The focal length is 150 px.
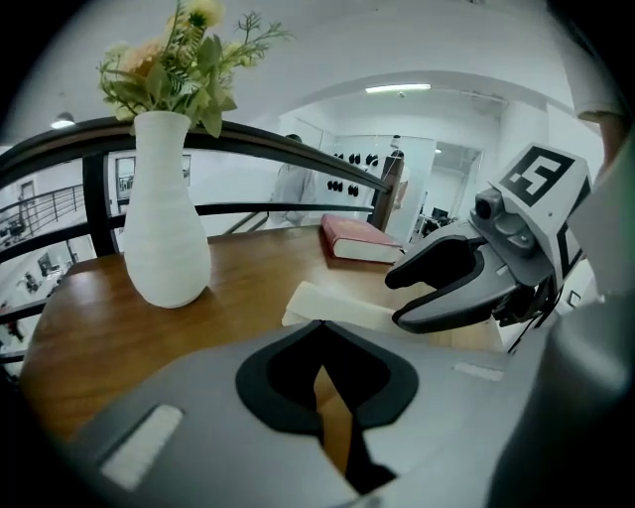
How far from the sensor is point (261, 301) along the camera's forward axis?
0.601ft

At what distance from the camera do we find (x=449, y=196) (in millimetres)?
4008

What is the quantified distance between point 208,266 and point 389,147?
3863 millimetres

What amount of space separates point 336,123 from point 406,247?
4.428m

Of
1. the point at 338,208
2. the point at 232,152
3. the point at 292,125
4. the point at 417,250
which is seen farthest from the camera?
the point at 292,125

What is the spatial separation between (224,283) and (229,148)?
0.358 metres

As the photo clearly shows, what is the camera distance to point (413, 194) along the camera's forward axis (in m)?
2.674

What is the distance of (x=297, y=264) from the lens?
0.929 ft

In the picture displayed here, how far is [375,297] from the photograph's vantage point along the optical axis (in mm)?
234

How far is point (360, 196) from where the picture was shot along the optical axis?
345.6cm

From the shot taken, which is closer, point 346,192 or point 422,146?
point 422,146

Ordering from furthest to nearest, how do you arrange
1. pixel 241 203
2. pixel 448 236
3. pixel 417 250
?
pixel 241 203, pixel 417 250, pixel 448 236

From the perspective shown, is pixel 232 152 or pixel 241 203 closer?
pixel 232 152

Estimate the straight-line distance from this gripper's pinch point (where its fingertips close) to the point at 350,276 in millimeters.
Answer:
177

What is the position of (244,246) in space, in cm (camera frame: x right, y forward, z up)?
(-16.2, 30.2, 1.0)

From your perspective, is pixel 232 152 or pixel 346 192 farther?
pixel 346 192

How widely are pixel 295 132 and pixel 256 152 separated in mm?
3411

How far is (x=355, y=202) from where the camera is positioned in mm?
3571

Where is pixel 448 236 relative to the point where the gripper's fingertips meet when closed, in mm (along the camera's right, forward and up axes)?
(124, 16, 68)

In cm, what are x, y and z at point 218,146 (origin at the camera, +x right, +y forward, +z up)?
(-25.9, 29.4, 27.0)

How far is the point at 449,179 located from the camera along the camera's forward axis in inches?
149.26

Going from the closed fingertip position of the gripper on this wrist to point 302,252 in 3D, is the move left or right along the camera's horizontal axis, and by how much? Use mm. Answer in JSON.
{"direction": "left", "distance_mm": 48}

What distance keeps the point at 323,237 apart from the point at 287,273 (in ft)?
0.726

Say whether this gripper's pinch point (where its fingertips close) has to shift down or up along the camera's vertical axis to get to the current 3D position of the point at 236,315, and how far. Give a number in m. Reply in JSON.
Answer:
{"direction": "down", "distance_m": 0.021}

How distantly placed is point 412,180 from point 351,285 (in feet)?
11.023

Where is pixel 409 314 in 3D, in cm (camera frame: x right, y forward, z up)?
(6.9, 10.1, -4.9)

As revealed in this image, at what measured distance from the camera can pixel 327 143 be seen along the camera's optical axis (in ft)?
11.475
